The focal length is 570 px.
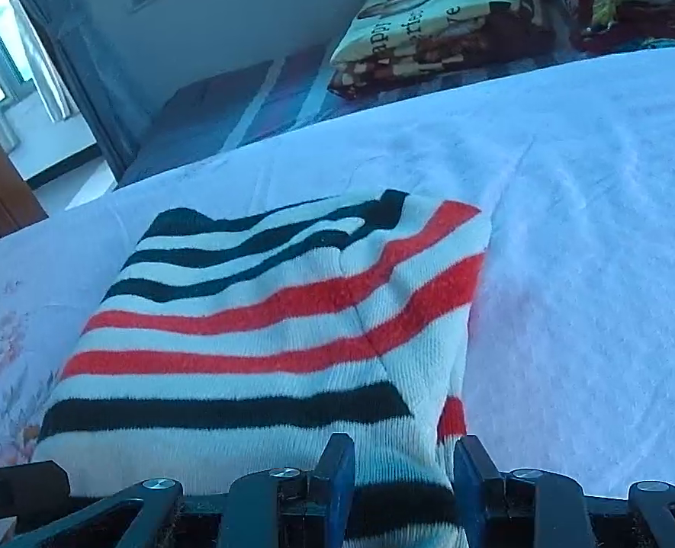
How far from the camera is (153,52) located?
6.199 ft

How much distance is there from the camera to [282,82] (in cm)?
158.3

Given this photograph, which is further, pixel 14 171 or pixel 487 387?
pixel 14 171

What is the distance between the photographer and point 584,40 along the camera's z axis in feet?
3.442

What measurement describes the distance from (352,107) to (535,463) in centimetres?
112.6

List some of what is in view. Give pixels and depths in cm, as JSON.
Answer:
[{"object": "garment", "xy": [269, 334], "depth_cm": 24.6}]

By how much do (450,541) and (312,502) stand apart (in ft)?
0.193

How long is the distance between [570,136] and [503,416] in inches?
8.77

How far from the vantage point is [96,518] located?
0.079 metres

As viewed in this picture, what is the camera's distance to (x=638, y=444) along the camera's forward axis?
0.604 feet

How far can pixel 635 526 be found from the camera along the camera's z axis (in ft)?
0.245

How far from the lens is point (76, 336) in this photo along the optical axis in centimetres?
41.5

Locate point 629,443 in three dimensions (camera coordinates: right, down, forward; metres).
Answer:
(0.109, 0.063, 0.187)

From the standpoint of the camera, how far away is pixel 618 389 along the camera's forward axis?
0.205 metres

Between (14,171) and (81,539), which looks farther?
(14,171)

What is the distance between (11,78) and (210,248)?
14.240ft

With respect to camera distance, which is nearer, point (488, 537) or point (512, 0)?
point (488, 537)

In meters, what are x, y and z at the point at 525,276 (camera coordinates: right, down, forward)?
(0.094, 0.001, 0.275)
